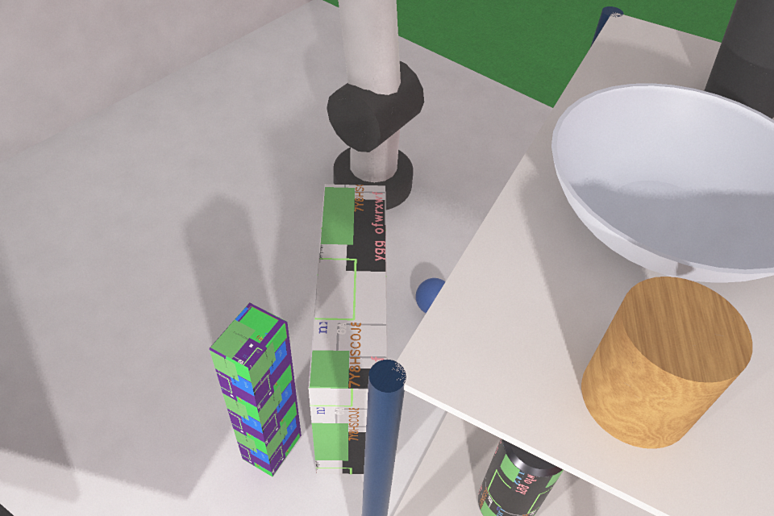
Of the box at (347, 323) and the bowl at (672, 179), the more remote from the camera is the box.
The camera depth at the cylinder at (664, 361) is 10.2 inches.
Relative to the camera, pixel (697, 268) sits at a depth of 12.4 inches.
The camera depth at pixel (496, 459) is 20.5 inches.
The distance between the lens and pixel (338, 437) is 21.7 inches.
The z-distance from the camera to pixel (666, 392) is 10.4 inches.
